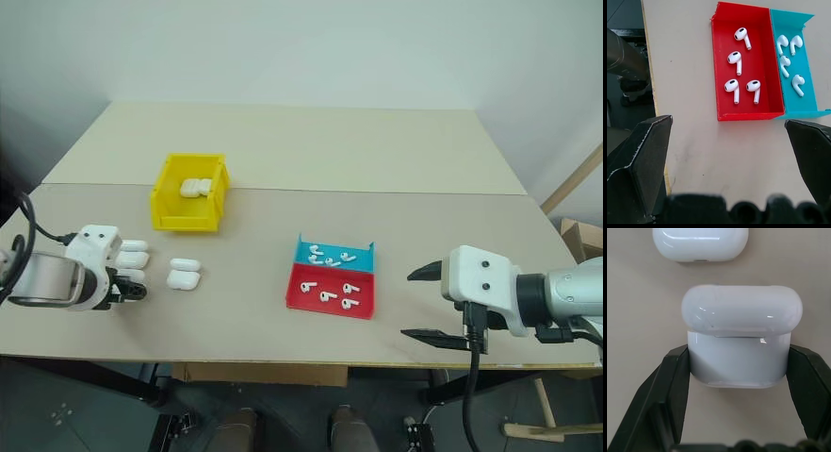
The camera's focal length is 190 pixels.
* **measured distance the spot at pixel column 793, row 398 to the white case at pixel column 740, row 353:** 1.2 inches.
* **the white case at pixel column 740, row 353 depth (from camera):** 3.2 inches.
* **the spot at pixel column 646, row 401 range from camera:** 2.4 inches.
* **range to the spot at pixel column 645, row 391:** 2.5 inches.
